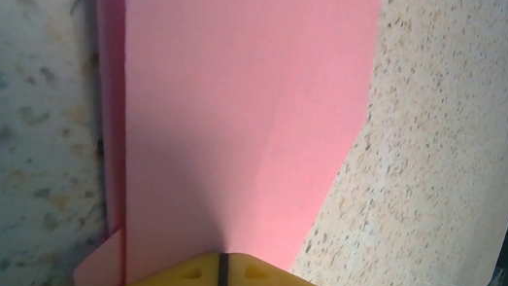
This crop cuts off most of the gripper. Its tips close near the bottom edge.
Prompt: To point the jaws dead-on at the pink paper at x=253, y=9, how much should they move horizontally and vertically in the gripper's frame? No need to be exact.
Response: 0.01 m to the right and 0.06 m up should do it.

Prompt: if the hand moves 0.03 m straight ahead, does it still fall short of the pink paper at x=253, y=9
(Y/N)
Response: N.

